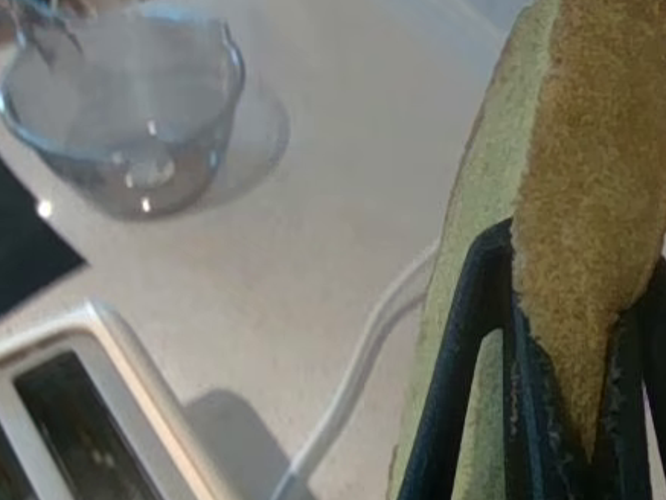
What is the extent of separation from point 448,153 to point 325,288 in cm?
16.9

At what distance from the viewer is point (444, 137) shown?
0.81 metres

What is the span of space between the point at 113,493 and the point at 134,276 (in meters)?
0.32

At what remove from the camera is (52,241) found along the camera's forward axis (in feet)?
2.52

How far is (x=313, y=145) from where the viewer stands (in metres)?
0.82

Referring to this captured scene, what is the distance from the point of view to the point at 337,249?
74.0 centimetres

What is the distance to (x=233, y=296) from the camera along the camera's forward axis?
0.72m

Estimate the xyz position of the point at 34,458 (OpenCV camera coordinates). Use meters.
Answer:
(-0.130, 0.092, 0.447)

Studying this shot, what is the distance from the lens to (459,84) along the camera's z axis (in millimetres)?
862

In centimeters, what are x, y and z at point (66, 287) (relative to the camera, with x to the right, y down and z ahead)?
(-18.9, 2.8, 73.6)

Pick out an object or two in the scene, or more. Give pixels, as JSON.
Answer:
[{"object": "bread", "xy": [576, 205]}]

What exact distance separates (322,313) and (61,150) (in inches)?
8.14

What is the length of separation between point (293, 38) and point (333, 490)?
1.540 ft

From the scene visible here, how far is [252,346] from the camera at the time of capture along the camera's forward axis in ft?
2.25

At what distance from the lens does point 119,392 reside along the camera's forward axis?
0.46m
